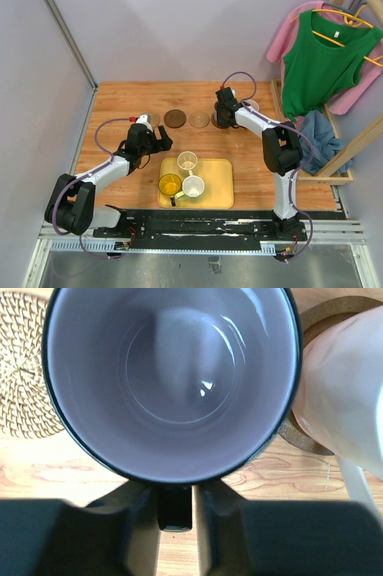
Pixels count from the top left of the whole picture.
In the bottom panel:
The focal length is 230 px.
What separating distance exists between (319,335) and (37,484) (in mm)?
238

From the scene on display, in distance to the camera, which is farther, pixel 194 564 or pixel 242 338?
pixel 194 564

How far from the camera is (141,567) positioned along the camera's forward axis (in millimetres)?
79

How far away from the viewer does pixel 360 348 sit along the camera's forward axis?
9.5 cm

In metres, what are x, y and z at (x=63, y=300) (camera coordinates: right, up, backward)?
(-0.044, 0.045, -0.079)

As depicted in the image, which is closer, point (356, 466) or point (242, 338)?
point (242, 338)

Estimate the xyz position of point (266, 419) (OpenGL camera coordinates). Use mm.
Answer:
(29, 4, -86)

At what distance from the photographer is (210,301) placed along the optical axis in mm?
107

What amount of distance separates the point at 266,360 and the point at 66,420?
0.260ft

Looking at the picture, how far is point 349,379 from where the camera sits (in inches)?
3.77

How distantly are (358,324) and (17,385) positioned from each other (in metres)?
0.209

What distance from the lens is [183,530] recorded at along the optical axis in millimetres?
112

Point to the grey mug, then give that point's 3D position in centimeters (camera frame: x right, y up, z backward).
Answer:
[174,384], at (-0.9, 2.5, -12.5)

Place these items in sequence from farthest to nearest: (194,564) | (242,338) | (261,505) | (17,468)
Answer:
(194,564)
(17,468)
(242,338)
(261,505)

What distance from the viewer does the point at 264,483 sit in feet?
0.630

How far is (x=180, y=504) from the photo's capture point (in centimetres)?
10.9

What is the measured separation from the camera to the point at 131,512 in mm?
65

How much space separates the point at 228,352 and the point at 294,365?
0.043 meters
